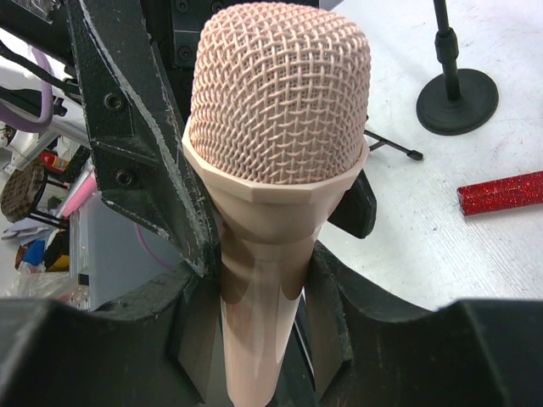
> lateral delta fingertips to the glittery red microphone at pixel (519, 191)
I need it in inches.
11.9 to the right
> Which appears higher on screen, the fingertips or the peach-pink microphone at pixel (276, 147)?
the peach-pink microphone at pixel (276, 147)
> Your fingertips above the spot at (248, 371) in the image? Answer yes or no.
yes
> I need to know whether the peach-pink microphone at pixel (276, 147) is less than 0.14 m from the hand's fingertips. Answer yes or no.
yes
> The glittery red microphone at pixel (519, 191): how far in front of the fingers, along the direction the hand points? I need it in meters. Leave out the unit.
0.183
